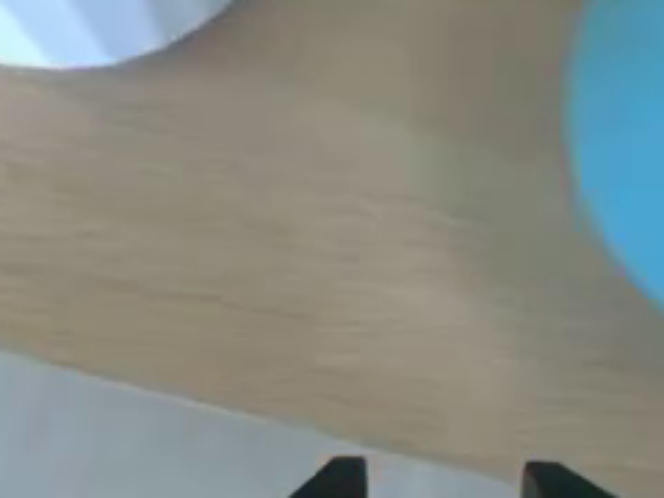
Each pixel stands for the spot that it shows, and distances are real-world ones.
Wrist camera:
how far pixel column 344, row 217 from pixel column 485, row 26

4.8 cm.

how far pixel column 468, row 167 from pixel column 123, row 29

6.9 cm.

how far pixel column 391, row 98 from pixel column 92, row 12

6.4 cm.

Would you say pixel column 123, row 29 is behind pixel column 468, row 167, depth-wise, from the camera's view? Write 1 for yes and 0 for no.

0

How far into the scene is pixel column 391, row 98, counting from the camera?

17.5 cm.

